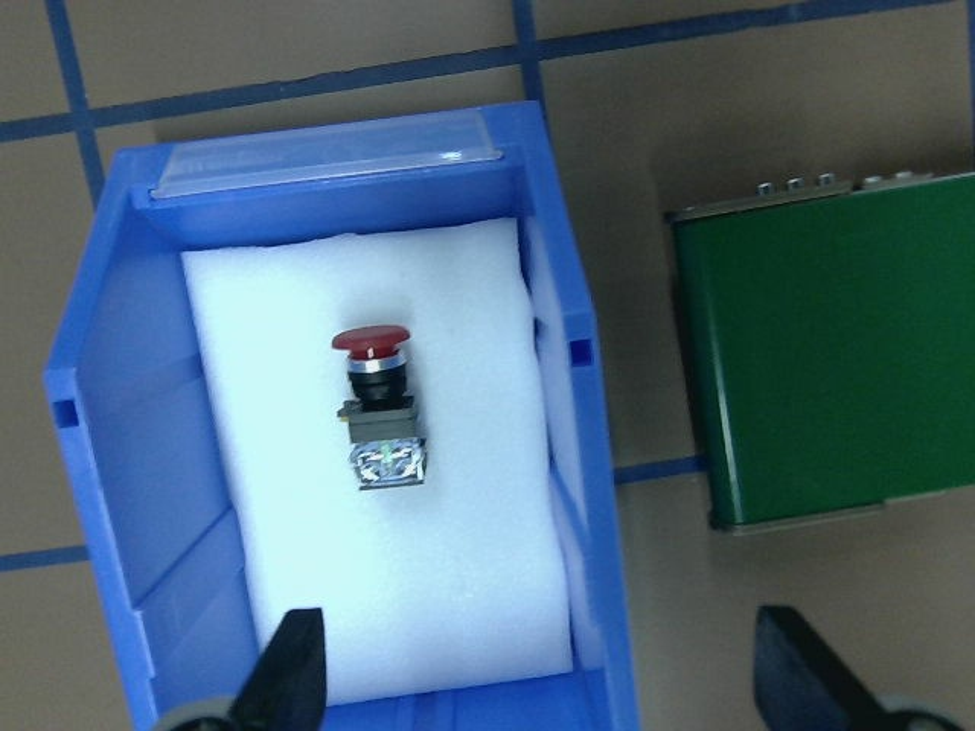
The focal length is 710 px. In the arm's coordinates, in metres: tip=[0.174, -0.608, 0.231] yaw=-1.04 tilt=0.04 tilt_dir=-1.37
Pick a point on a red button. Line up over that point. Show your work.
Red button: pixel (374, 341)
Where the gripper would land: (503, 426)
Offset right in the picture ≈ -0.062 m
Offset up in the picture ≈ 0.049 m
Picture right, in the arm's axes = (cos(yaw), sin(yaw)) = (cos(-1.04), sin(-1.04)) = (0.506, -0.862)
Picture up, in the arm's axes = (-sin(yaw), cos(yaw)) = (0.862, 0.506)
Move = offset right · picture right + offset up · picture up = -0.062 · (0.506, -0.862) + 0.049 · (0.862, 0.506) = (0.011, 0.078) m
Goal = tip + move = (0.174, -0.608) + (0.011, 0.078) = (0.185, -0.530) m
Distance to move = √(0.011² + 0.078²) = 0.079 m
Lined up before moving (within 0.02 m)? 0.079 ≥ 0.02, so no
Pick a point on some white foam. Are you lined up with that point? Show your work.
White foam: pixel (434, 579)
Where the gripper would land: (503, 426)
Offset right in the picture ≈ -0.038 m
Offset up in the picture ≈ -0.085 m
Picture right, in the arm's axes = (cos(yaw), sin(yaw)) = (cos(-1.04), sin(-1.04)) = (0.506, -0.862)
Picture up, in the arm's axes = (-sin(yaw), cos(yaw)) = (0.862, 0.506)
Move = offset right · picture right + offset up · picture up = -0.038 · (0.506, -0.862) + (-0.085) · (0.862, 0.506) = (-0.092, -0.010) m
Goal = tip + move = (0.174, -0.608) + (-0.092, -0.010) = (0.082, -0.618) m
Distance to move = √((-0.092)² + (-0.010)²) = 0.093 m
Lined up (within 0.02 m)? 0.093 ≥ 0.02, so no
